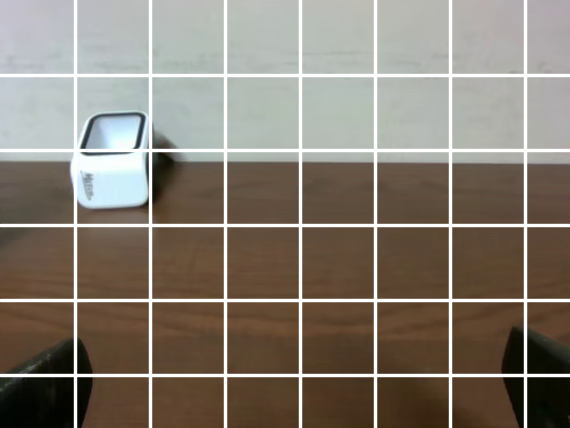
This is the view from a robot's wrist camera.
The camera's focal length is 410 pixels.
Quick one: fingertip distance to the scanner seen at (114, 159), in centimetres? ~43.3 cm
